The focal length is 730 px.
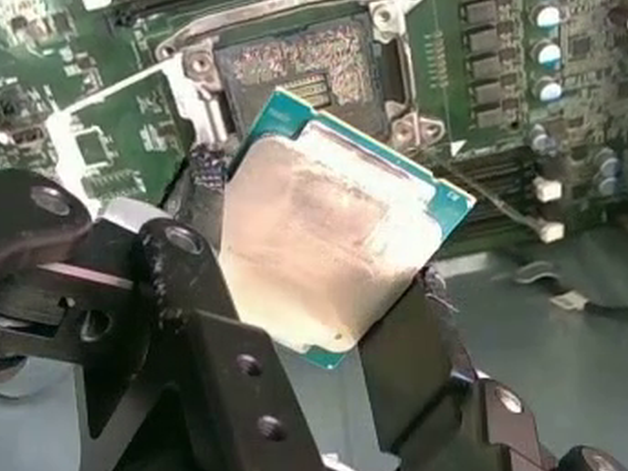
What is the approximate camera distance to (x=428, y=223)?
14.1cm

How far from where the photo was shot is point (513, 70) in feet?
0.949

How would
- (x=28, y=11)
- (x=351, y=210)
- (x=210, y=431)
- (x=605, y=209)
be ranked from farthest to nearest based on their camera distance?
(x=605, y=209) → (x=28, y=11) → (x=351, y=210) → (x=210, y=431)

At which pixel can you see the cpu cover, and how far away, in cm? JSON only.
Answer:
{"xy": [333, 232], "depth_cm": 14.1}

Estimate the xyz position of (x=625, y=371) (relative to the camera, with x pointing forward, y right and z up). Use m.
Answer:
(0.260, 0.109, -0.048)

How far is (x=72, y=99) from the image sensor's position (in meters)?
0.286

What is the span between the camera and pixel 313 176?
0.443 feet

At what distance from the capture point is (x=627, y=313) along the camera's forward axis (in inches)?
11.12

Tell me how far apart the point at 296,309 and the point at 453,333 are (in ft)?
0.109

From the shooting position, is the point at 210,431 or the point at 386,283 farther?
the point at 386,283

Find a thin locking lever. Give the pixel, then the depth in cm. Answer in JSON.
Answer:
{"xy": [501, 203], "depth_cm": 31.5}

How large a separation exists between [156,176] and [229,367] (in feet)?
0.765

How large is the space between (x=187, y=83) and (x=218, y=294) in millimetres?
188

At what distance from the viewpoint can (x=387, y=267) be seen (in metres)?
0.146

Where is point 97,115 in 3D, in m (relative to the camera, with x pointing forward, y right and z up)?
(0.290, -0.087, 0.048)

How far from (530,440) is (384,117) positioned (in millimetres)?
198

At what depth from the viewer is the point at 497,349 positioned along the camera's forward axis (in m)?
0.285

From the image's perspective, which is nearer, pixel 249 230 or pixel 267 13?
pixel 249 230

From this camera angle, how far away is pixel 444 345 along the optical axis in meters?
0.131
